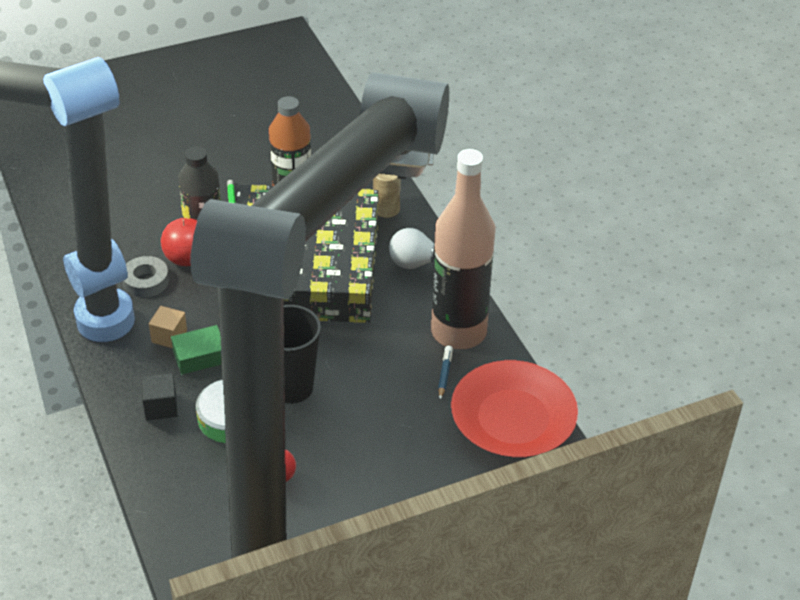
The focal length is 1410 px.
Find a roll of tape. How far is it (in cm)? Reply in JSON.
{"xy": [147, 284], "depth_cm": 194.7}
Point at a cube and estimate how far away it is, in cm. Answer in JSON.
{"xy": [159, 396], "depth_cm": 177.4}
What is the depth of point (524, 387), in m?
1.840
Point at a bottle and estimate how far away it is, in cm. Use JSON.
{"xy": [288, 139], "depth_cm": 203.0}
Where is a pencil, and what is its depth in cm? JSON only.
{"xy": [445, 370], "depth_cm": 185.5}
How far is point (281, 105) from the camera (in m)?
2.013
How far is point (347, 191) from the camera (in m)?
1.262
